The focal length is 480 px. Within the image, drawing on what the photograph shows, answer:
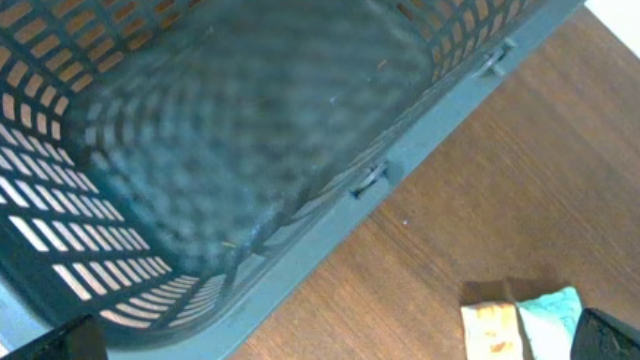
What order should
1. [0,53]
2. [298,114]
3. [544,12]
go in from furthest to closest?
[298,114], [0,53], [544,12]

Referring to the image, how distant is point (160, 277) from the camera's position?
419 mm

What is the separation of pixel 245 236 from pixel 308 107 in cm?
15.3

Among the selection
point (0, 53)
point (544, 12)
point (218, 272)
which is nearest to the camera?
point (544, 12)

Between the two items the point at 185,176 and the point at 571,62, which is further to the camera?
the point at 571,62

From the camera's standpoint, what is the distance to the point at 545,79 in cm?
58.4

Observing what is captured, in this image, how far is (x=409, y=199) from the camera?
0.53m

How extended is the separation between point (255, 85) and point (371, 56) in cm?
13.5

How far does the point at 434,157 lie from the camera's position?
546 millimetres

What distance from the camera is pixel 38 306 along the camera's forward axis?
0.685ft

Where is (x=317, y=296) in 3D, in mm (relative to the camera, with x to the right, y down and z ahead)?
(-3, 122, 501)

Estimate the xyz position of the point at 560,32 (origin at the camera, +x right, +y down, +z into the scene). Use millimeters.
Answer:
(314, -192, 601)

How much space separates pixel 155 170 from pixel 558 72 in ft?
1.63

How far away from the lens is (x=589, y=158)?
1.862 feet

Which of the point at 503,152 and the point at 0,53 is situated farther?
the point at 503,152

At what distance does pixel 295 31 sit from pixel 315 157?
0.15m

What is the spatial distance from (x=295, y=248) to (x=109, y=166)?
0.33 m

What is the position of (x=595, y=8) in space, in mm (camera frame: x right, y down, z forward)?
(367, -229, 608)

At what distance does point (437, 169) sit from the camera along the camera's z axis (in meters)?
0.54

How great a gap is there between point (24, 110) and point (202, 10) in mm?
203

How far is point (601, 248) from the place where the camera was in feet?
1.79

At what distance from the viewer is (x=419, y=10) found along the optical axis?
510 mm

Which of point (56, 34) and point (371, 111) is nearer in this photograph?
point (56, 34)
